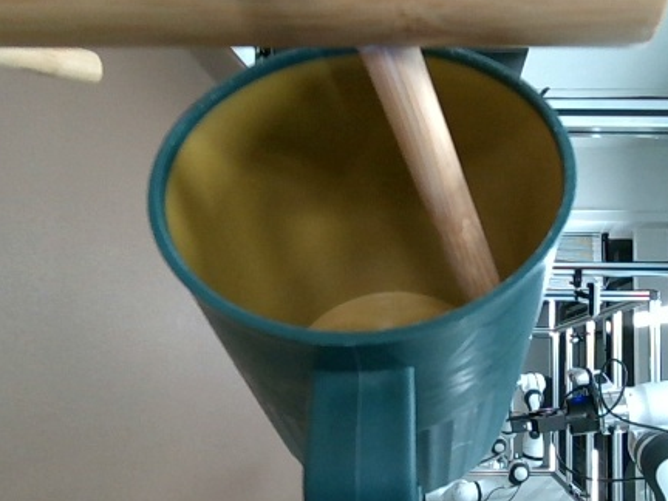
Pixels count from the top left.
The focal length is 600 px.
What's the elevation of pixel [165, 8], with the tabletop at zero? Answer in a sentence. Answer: It's 21.9 cm up.
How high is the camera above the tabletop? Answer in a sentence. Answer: It's 26.0 cm up.
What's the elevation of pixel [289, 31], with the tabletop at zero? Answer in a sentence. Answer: Its height is 23.6 cm.
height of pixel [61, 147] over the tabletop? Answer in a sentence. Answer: It's 0.0 cm up.
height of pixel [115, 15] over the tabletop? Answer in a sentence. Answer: Its height is 21.1 cm.
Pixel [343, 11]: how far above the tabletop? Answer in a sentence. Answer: Its height is 24.5 cm.
